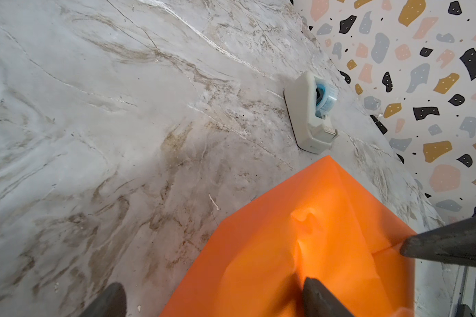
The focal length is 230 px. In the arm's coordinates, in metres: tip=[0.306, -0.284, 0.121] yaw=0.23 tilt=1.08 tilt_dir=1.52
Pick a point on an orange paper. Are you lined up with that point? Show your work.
Orange paper: pixel (316, 228)
Where the gripper would land if lowered vertically: (215, 293)
Offset right in the picture ≈ 0.043 m
Offset up in the picture ≈ 0.026 m
Picture right, in the arm's axes = (cos(yaw), sin(yaw)) = (cos(0.23), sin(0.23)) = (0.974, 0.228)
Picture up, in the arm's axes = (-sin(yaw), cos(yaw)) = (-0.228, 0.974)
Move = offset right × picture right + offset up × picture up = 0.043 × (0.974, 0.228) + 0.026 × (-0.228, 0.974) = (0.036, 0.035) m
New position = tip + move = (0.306, -0.284) + (0.036, 0.035) = (0.342, -0.249) m
Distance to move = √(0.036² + 0.035²) = 0.050 m
Lined up (within 0.02 m)? 0.050 ≥ 0.02, so no
